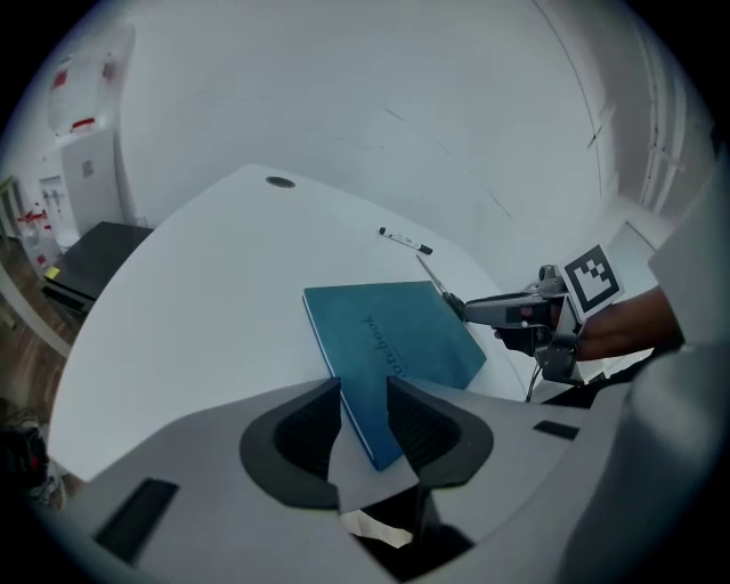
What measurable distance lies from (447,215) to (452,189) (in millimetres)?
134

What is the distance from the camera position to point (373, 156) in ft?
1.838

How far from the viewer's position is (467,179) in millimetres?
667

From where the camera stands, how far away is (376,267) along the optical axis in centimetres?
24.9

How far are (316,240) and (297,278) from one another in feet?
0.286

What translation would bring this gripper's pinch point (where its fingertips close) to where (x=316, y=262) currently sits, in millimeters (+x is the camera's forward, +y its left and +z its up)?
(85, 63, 89)

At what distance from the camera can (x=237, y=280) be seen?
0.132 meters

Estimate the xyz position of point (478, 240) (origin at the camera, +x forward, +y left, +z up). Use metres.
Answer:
(0.963, -0.736, 0.344)

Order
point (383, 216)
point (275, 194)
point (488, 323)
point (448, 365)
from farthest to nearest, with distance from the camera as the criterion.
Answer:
1. point (383, 216)
2. point (275, 194)
3. point (488, 323)
4. point (448, 365)

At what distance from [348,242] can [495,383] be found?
308 millimetres

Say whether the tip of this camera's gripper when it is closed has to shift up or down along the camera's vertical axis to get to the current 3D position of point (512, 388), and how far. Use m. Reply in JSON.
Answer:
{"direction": "down", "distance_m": 0.102}

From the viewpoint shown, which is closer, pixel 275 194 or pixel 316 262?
pixel 316 262

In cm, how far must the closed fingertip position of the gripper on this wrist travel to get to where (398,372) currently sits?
4.0

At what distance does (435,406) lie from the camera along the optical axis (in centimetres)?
6.7

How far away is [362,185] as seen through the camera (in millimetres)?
638

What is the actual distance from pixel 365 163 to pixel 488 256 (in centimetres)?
106.6

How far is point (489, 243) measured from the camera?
3.274 ft

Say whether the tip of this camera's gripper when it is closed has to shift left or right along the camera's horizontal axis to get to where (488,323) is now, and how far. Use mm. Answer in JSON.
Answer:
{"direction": "right", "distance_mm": 148}

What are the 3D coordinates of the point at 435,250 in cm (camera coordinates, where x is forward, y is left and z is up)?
(47.0, -20.6, 12.5)

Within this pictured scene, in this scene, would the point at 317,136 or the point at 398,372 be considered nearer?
the point at 398,372

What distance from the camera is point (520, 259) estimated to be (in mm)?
1192

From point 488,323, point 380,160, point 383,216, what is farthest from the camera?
point 380,160

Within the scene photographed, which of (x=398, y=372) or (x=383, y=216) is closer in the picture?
(x=398, y=372)

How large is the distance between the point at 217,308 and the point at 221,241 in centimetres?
8.9

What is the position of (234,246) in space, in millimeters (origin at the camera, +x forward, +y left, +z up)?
(153, 136, 49)

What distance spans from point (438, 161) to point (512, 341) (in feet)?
2.509

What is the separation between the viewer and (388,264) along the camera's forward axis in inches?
10.77
